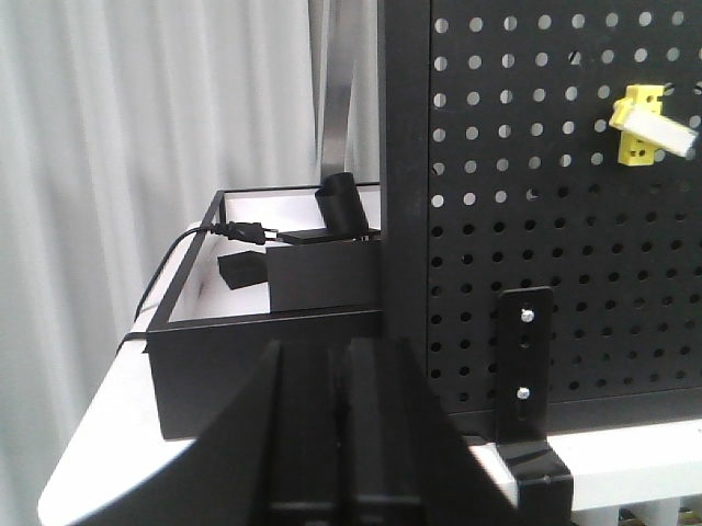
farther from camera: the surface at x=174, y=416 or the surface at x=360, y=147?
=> the surface at x=360, y=147
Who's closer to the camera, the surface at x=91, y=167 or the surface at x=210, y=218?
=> the surface at x=210, y=218
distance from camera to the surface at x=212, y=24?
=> about 908 mm
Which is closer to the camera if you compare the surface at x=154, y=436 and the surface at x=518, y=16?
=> the surface at x=518, y=16
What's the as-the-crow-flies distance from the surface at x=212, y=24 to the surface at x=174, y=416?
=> about 760 mm
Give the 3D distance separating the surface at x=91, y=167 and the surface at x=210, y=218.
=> about 533 mm
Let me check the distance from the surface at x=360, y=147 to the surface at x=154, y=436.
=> about 707 mm
